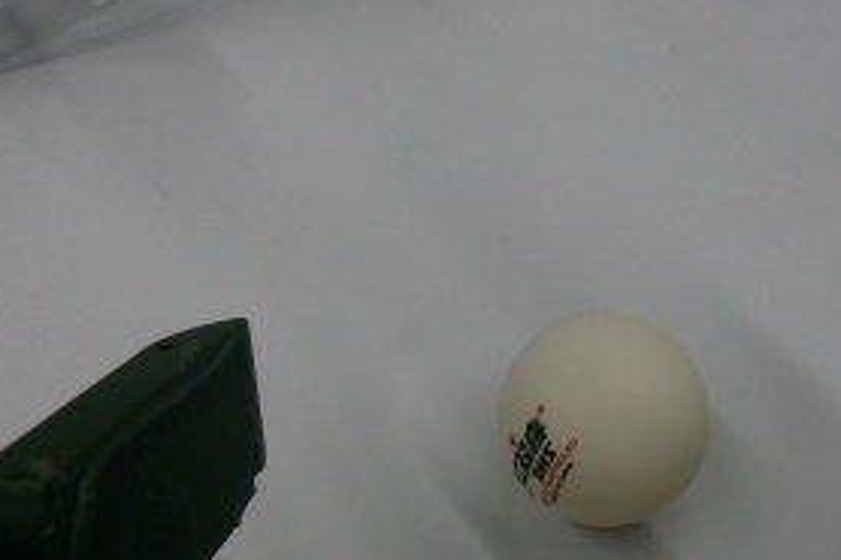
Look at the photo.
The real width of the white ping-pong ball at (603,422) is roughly 36 mm.
